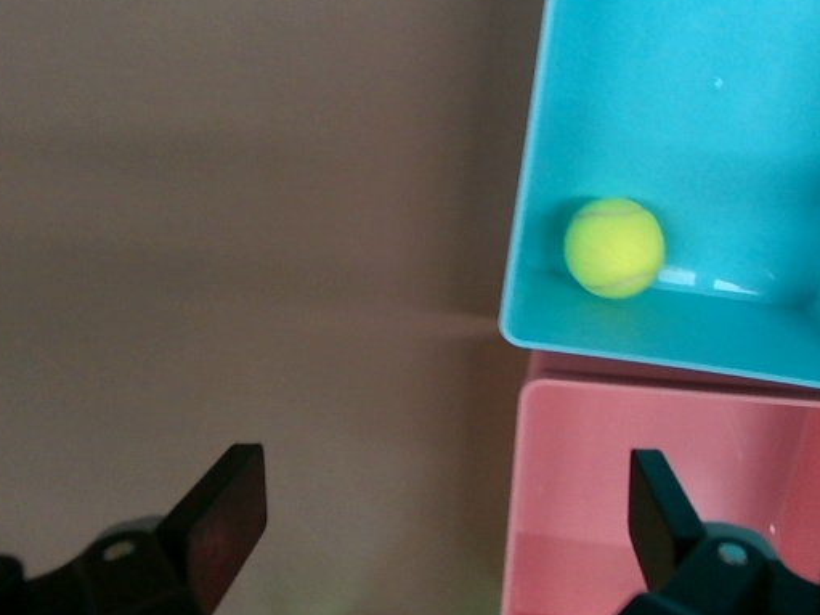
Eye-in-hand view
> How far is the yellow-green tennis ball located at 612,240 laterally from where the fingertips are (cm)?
8.6 centimeters to the right
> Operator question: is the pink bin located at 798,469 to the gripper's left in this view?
no
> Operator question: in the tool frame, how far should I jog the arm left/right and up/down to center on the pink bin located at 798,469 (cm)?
25.0 centimeters to the right; 15.8 centimeters down
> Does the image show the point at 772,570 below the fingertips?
yes
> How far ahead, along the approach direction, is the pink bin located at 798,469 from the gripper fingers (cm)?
about 29.6 centimeters
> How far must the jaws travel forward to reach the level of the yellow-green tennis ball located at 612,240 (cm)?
about 22.2 centimeters
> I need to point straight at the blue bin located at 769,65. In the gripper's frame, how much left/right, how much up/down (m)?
0.190 meters to the right; 0.141 meters up
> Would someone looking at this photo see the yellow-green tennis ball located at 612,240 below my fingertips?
no
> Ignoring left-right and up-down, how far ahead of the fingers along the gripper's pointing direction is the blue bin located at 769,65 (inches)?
about 9.8 inches
